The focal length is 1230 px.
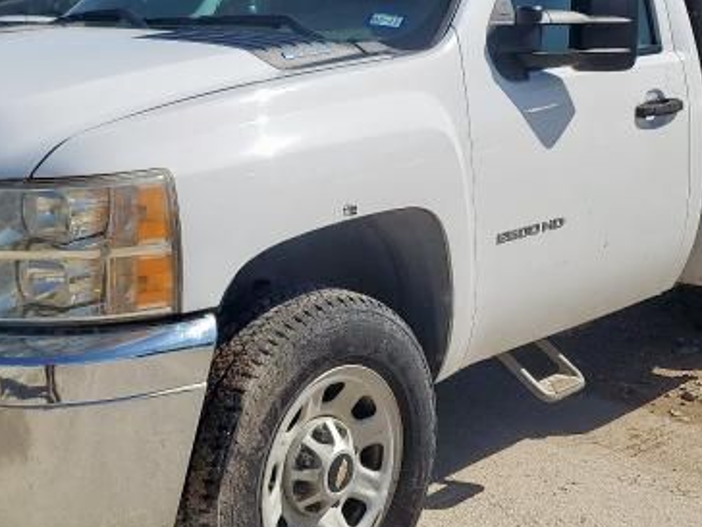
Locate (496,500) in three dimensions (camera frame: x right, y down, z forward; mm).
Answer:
(490, 798, 4248)

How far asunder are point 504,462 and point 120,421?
2179 mm

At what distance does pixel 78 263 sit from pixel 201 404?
447mm

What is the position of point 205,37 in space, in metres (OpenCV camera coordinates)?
(-0.43, -0.67, 3.57)

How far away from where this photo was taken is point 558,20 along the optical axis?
3.71 metres

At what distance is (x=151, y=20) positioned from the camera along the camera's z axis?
4.19 m

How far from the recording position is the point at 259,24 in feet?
12.6

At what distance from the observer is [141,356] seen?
273 centimetres

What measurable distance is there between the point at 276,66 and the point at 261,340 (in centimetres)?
74

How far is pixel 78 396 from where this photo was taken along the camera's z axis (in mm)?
2669

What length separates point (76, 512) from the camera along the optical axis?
9.05 ft

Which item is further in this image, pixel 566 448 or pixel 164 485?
pixel 566 448

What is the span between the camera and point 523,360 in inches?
209

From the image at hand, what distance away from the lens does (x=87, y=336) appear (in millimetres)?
2722

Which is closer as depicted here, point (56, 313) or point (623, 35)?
point (56, 313)

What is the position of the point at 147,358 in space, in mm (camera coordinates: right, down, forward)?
(-452, 209, 2732)

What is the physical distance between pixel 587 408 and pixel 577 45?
194cm

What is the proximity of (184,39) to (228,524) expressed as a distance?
4.66 feet

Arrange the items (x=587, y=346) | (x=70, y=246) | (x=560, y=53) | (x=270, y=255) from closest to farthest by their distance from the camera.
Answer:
(x=70, y=246)
(x=270, y=255)
(x=560, y=53)
(x=587, y=346)

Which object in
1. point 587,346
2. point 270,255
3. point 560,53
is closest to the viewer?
point 270,255

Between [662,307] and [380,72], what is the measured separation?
12.6 feet

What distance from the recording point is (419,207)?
3416 millimetres
